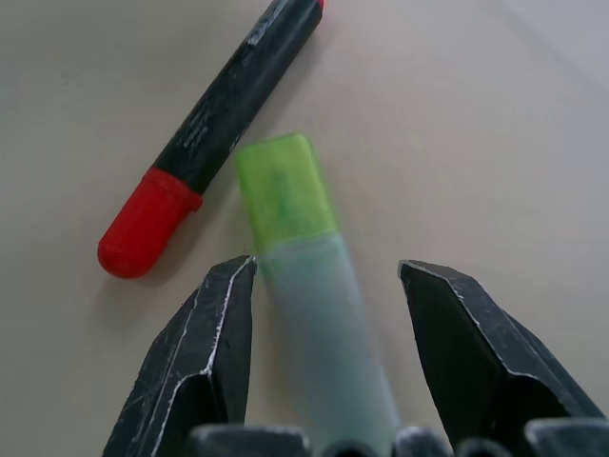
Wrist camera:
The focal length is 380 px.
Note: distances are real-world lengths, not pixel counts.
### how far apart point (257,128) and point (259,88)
Approx. 1.5 cm.

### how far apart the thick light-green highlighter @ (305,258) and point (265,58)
Approx. 7.4 cm.

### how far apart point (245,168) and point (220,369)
Approx. 7.4 cm.

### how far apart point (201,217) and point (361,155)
Approx. 6.2 cm.

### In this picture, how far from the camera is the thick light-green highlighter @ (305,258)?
Approx. 11.3 cm.

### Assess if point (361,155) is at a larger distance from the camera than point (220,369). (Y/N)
Y.

